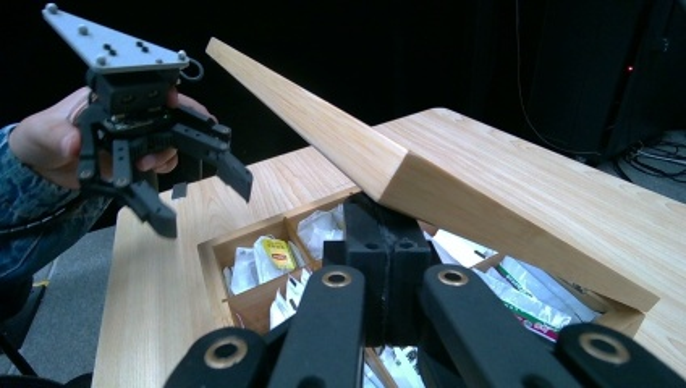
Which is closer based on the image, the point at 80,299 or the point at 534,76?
the point at 80,299

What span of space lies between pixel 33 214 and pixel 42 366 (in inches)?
43.23

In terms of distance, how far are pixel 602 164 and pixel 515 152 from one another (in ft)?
4.371

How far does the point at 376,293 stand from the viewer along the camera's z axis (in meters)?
0.078

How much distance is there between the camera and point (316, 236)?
314 mm

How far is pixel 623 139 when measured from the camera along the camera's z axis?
4.849 ft

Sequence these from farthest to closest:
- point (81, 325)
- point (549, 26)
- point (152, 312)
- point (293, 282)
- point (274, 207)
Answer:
point (549, 26)
point (81, 325)
point (274, 207)
point (152, 312)
point (293, 282)

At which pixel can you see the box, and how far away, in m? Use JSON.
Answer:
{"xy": [212, 267], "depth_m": 0.280}

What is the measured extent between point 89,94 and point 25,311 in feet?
4.636

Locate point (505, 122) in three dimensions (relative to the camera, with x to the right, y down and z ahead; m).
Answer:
(0.729, -0.320, 1.566)

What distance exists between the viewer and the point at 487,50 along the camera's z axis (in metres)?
1.396

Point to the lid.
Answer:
[486,186]

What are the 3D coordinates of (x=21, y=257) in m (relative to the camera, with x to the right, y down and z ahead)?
(-0.302, 0.061, 0.329)

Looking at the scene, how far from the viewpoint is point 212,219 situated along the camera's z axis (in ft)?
1.531

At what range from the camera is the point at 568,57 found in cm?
134.7

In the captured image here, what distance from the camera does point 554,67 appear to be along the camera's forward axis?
1392 millimetres

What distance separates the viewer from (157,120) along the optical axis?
27.0 cm

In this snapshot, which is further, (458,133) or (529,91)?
(529,91)

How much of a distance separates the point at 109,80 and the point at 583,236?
441mm
